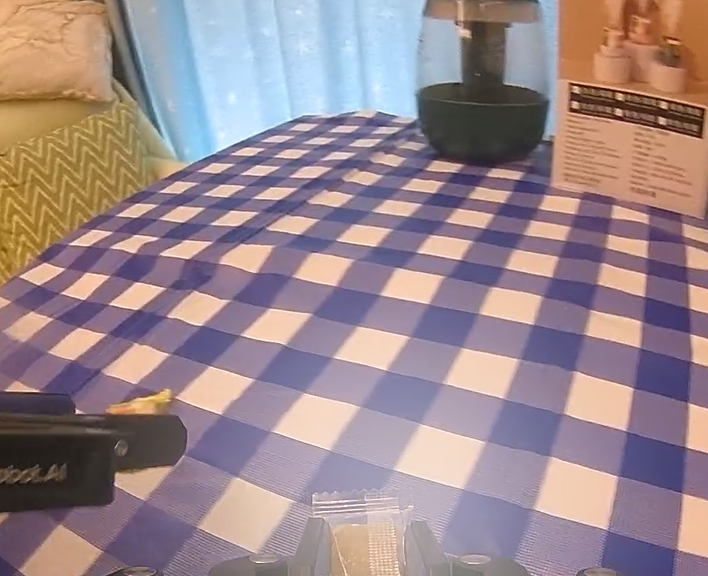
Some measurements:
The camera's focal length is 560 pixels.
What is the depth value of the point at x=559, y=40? 0.406 m
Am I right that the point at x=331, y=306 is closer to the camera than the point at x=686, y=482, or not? nope
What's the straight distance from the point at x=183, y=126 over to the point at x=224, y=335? 1.167 m
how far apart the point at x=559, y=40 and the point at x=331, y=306 0.287 m
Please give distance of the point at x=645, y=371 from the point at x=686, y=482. 0.068 m
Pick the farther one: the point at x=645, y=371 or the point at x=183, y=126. the point at x=183, y=126
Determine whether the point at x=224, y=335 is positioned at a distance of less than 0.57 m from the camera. yep
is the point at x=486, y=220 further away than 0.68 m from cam nope
